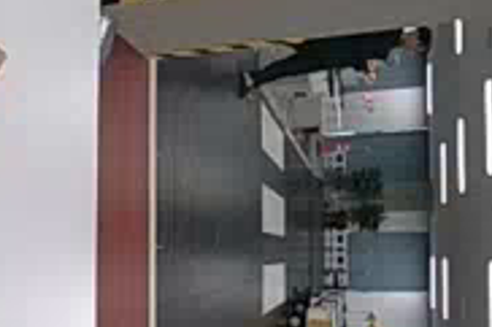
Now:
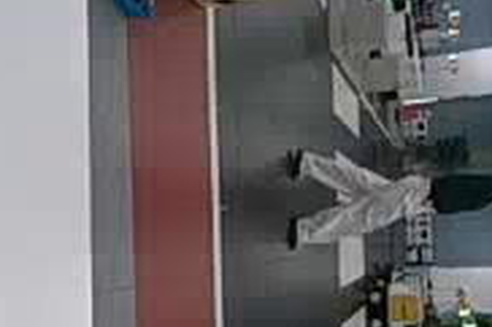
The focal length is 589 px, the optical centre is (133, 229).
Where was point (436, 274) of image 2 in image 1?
[350, 298]
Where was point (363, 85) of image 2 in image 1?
[288, 121]
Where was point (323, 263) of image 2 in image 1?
[248, 289]
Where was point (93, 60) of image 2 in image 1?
hidden
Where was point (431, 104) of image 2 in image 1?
[349, 137]
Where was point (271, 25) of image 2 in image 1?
[207, 70]
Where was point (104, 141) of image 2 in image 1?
hidden
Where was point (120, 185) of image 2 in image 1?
hidden
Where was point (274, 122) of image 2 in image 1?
[207, 161]
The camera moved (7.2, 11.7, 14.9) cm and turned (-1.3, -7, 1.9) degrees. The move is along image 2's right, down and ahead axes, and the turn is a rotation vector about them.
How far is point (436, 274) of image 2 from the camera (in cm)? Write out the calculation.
In image 1: (350, 298)
Lens distortion: small
Corrected for the turn = (350, 298) rotated by (1.3, 7, -1.9) degrees = (438, 279)
Parallax in y = 279 − 274 = 5 px, too small to triangulate
Depth by eye ≈ 1319.7 cm
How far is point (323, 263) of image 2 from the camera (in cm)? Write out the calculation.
In image 1: (248, 289)
Lens distortion: small
Corrected for the turn = (248, 289) rotated by (1.3, 7, -1.9) degrees = (326, 272)
Parallax in y = 272 − 263 = 9 px, too small to triangulate
Depth by eye ≈ 546.4 cm
